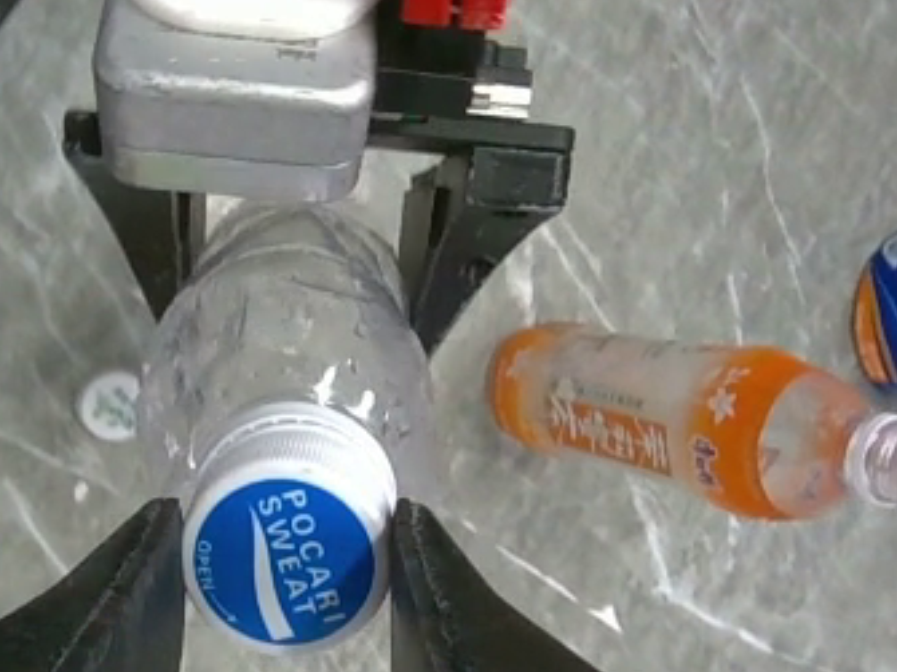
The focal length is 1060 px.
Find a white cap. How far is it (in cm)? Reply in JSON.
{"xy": [293, 504], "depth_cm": 14.0}
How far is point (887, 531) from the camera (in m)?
0.645
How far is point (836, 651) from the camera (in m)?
0.644
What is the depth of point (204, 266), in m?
0.224
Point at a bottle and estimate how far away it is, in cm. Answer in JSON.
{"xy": [751, 429], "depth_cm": 36.3}
